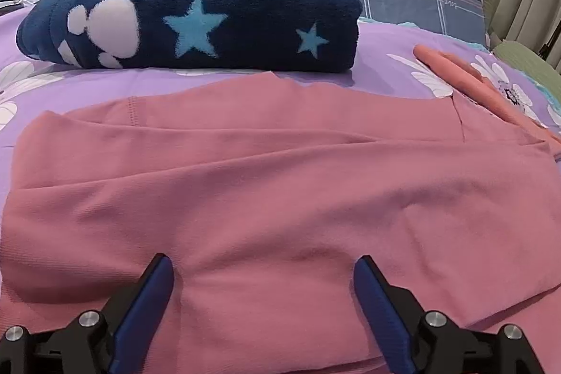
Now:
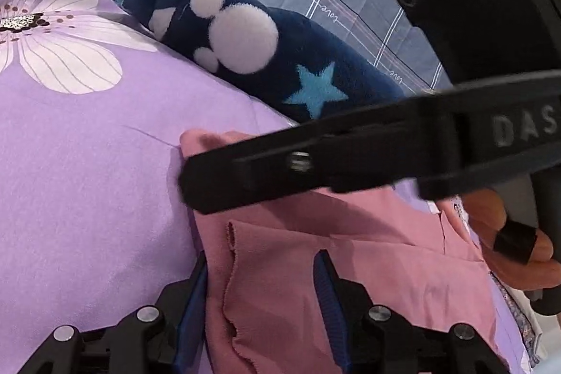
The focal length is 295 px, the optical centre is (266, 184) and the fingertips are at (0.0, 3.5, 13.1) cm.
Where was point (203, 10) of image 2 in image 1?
[77, 28]
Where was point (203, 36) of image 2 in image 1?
[93, 46]
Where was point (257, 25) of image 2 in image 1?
[115, 10]
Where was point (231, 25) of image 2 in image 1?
[100, 24]
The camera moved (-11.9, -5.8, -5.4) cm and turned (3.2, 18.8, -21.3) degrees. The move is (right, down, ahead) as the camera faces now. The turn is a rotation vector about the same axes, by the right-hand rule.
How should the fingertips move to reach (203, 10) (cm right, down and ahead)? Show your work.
Same point in image 1: (77, 28)
Lens distortion: too large to triangulate
Estimated depth ≈ 21.3 cm
Right of the camera ≈ -5.3 cm
Down from the camera ≈ -14.7 cm
Offset = (right, down, depth) − fingertips = (-5.3, -14.7, 21.3) − (0.0, 3.5, 13.1) = (-5.3, -18.2, 8.2) cm
Between the fingers? no
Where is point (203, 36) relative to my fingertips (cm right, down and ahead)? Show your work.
Same point in image 1: (93, 46)
Lens distortion: too large to triangulate
Estimated depth ≈ 23.0 cm
Right of the camera ≈ -5.4 cm
Down from the camera ≈ -12.9 cm
Offset = (right, down, depth) − fingertips = (-5.4, -12.9, 23.0) − (0.0, 3.5, 13.1) = (-5.4, -16.4, 9.9) cm
Between the fingers? no
